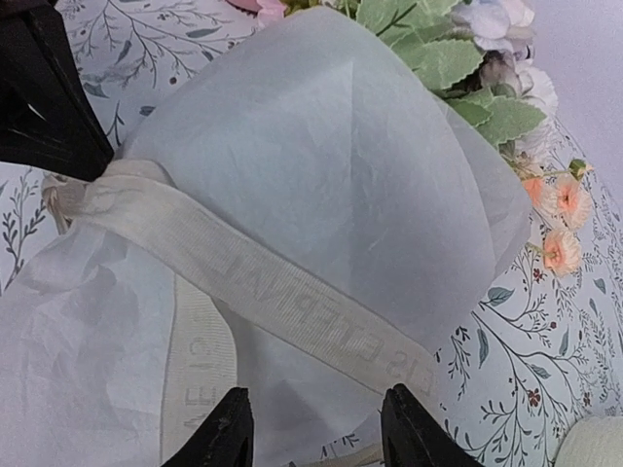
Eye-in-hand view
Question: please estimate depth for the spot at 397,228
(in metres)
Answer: Around 0.118 m.

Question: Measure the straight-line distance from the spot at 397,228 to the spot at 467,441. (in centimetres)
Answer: Around 16.4 cm.

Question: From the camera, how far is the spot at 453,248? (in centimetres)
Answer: Around 12.2 cm.

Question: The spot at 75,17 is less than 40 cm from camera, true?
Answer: Yes.

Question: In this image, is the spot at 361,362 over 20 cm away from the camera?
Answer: No.

